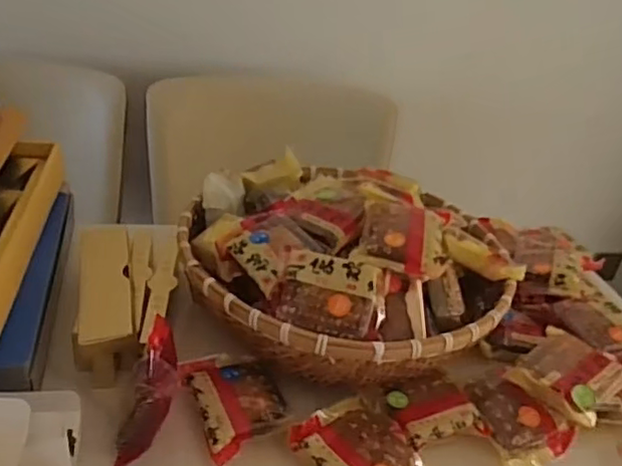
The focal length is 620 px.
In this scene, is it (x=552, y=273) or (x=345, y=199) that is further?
(x=552, y=273)

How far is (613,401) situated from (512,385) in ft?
0.323

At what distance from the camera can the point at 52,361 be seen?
608 mm

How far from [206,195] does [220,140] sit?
45.4 cm

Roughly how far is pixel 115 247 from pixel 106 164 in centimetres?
43.4

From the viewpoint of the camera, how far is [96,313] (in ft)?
1.881

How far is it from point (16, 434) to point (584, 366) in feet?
1.619

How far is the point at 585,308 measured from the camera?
0.685 m

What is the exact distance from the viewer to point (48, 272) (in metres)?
0.620

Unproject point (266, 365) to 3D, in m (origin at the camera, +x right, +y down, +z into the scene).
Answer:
(-0.043, 0.128, 0.604)

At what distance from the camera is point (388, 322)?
56.9 centimetres

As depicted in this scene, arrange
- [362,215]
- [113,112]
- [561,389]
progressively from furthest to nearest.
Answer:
1. [113,112]
2. [362,215]
3. [561,389]

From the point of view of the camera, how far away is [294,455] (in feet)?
1.772

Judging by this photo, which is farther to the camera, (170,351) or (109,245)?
(109,245)

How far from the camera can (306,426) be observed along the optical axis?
547 millimetres

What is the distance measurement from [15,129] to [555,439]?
686 millimetres

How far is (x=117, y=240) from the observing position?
2.205ft

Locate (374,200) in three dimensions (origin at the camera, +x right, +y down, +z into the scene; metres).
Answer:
(0.066, -0.034, 0.650)

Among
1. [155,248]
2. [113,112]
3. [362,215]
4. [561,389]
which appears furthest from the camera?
[113,112]

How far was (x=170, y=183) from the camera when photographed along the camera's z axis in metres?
1.068

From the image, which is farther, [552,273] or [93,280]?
[552,273]

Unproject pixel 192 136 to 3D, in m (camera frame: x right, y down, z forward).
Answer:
(-0.211, -0.172, 1.091)

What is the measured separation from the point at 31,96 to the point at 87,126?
99 millimetres
